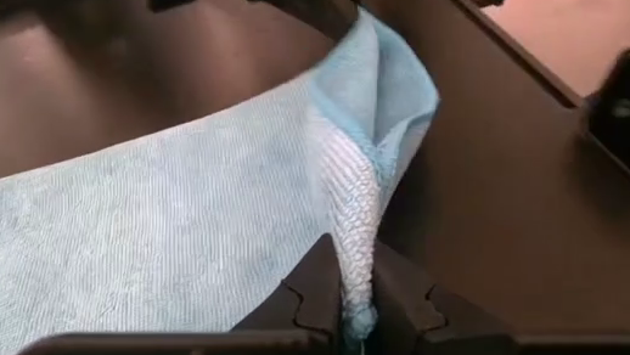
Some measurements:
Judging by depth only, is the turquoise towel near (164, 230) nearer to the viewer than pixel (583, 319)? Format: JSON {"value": false}
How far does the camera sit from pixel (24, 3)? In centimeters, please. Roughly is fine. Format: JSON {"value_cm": 43}
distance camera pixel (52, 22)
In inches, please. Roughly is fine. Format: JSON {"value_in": 15}
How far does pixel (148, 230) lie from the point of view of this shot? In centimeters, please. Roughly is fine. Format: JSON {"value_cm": 18}
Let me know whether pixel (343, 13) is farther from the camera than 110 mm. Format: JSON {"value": true}
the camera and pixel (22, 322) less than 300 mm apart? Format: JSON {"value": true}
